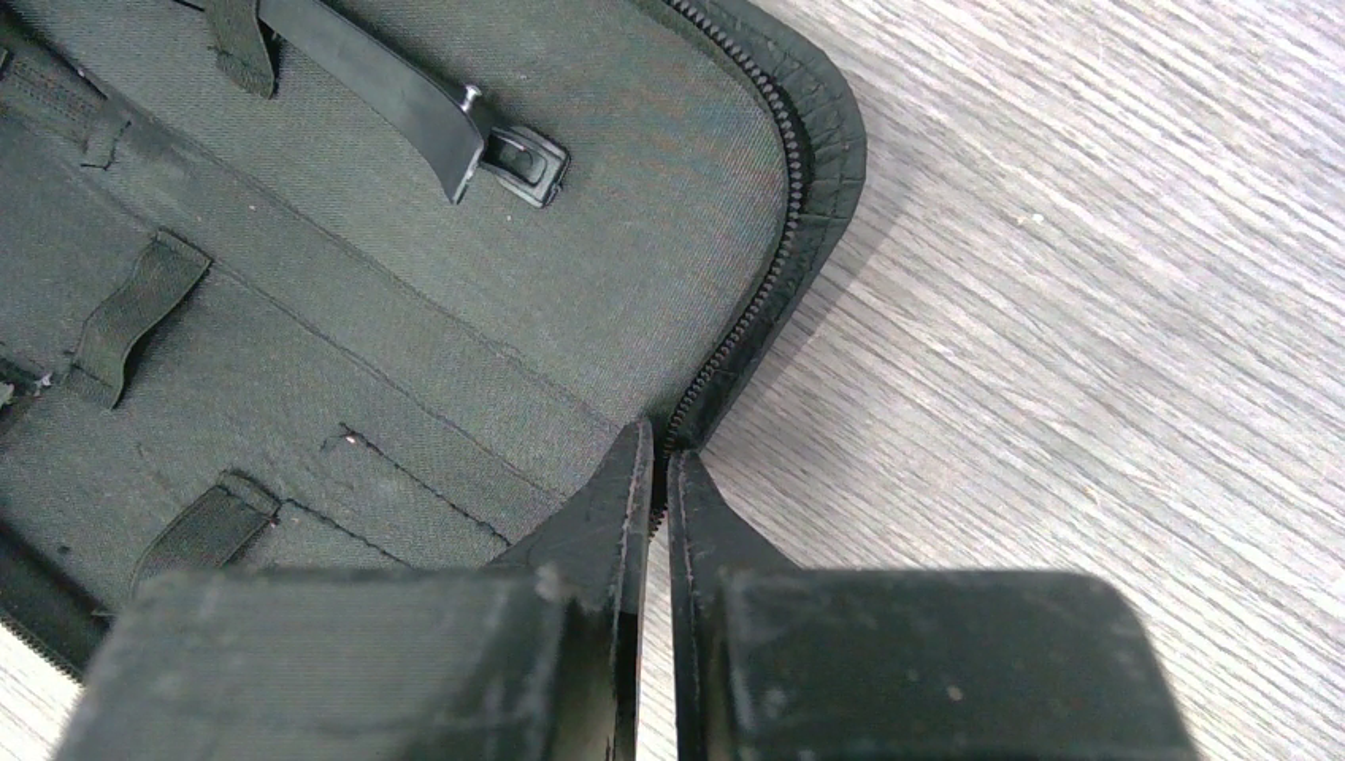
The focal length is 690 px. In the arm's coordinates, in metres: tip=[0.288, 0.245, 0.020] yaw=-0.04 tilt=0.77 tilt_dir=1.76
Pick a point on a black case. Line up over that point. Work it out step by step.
Black case: pixel (333, 365)
Going straight down, the gripper lands at: (663, 459)
Error right in the image ≈ -0.078 m
Error up in the image ≈ 0.019 m
Image right, in the arm's axes = (cos(yaw), sin(yaw)) = (cos(-0.04), sin(-0.04)) = (0.999, -0.040)
Image up, in the arm's axes = (-sin(yaw), cos(yaw)) = (0.040, 0.999)
Move = error right × image right + error up × image up = -0.078 × (0.999, -0.040) + 0.019 × (0.040, 0.999) = (-0.077, 0.022) m
Target = tip + move = (0.288, 0.245) + (-0.077, 0.022) = (0.211, 0.267) m
Distance to move = √((-0.077)² + 0.022²) = 0.080 m
Lined up to begin with (within 0.02 m)? 0.080 ≥ 0.02, so no
